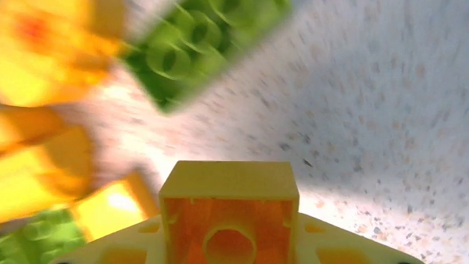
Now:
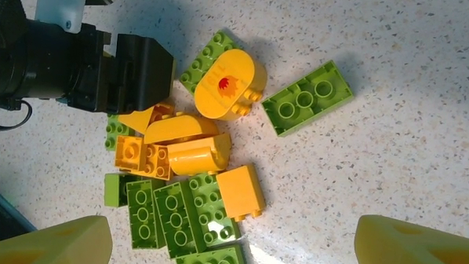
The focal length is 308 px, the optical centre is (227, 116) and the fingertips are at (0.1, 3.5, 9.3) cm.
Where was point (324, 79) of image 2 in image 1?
out of view
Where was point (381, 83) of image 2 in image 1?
out of view
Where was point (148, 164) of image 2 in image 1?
out of view
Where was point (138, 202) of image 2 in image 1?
out of view
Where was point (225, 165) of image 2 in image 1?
[84, 186]
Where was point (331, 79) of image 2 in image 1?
out of view
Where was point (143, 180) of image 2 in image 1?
out of view
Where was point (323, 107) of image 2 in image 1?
[239, 44]
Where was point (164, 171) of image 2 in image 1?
out of view
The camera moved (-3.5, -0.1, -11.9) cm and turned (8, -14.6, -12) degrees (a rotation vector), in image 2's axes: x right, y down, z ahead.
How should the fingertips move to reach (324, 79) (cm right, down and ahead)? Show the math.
Match in image 1: out of view, so can't triangulate
Depth ≈ 23.4 cm
Right of the camera = (x - centre x) × depth / focal length = (324 - 227) × 23.4 / 308 = 7.4 cm
Down from the camera = (y - centre y) × depth / focal length = (79 - 116) × 23.4 / 308 = -2.8 cm
From the fingertips = (right, down, depth) - fingertips = (7.4, -2.8, 23.4) - (0.1, 3.5, 9.3) = (7.3, -6.3, 14.1) cm
Would the fingertips close on that exact spot? no
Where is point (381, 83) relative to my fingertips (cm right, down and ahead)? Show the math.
Match in image 1: out of view, so can't triangulate
Depth ≈ 23.2 cm
Right of the camera = (x - centre x) × depth / focal length = (381 - 227) × 23.2 / 308 = 11.6 cm
Down from the camera = (y - centre y) × depth / focal length = (83 - 116) × 23.2 / 308 = -2.5 cm
From the fingertips = (right, down, depth) - fingertips = (11.6, -2.5, 23.2) - (0.1, 3.5, 9.3) = (11.5, -6.0, 13.9) cm
Would the fingertips close on that exact spot? no
